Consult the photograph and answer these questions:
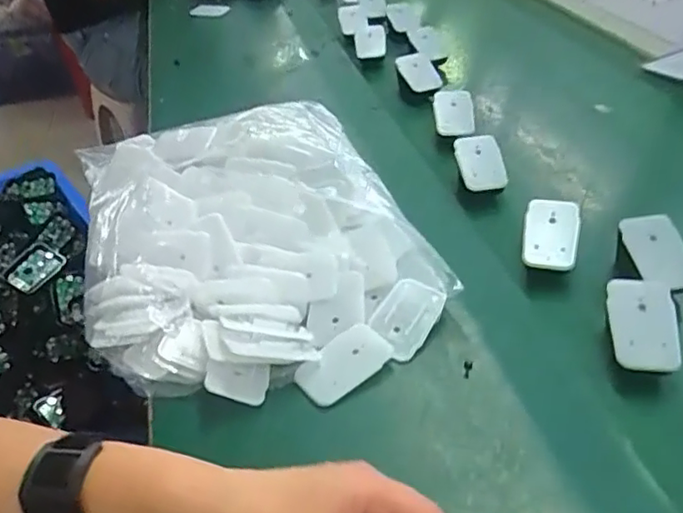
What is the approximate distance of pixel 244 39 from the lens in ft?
3.35

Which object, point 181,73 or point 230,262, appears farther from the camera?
point 181,73

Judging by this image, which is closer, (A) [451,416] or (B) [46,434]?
(B) [46,434]

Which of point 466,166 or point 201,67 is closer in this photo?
point 466,166

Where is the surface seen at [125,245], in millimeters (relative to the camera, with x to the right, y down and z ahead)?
(-175, -9, 498)

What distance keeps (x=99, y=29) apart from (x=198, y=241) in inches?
38.55

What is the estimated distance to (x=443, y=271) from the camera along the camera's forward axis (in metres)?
0.49

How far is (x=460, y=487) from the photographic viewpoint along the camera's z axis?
37.4 cm

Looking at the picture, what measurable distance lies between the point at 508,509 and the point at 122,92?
4.151 feet

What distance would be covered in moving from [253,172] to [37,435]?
28.5 cm

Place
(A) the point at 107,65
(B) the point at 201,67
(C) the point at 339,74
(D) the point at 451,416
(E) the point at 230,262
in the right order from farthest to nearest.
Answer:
1. (A) the point at 107,65
2. (B) the point at 201,67
3. (C) the point at 339,74
4. (E) the point at 230,262
5. (D) the point at 451,416

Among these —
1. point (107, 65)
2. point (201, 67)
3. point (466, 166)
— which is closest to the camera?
point (466, 166)

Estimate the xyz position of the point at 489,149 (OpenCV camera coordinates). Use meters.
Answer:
(0.145, -0.105, 0.602)

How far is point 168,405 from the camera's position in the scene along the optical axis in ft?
1.46

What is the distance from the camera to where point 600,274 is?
500mm

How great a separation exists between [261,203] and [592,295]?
0.28m

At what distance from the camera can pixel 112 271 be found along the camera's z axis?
1.598 feet

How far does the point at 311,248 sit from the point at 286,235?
25 mm

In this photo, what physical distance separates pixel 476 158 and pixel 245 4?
0.60 m

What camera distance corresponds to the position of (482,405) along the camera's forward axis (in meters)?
0.42

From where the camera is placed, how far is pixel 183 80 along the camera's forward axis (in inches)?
47.34

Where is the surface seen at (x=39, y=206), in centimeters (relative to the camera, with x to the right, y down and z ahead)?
(-40.5, -6.6, 82.6)

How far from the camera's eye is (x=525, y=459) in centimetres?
38.5
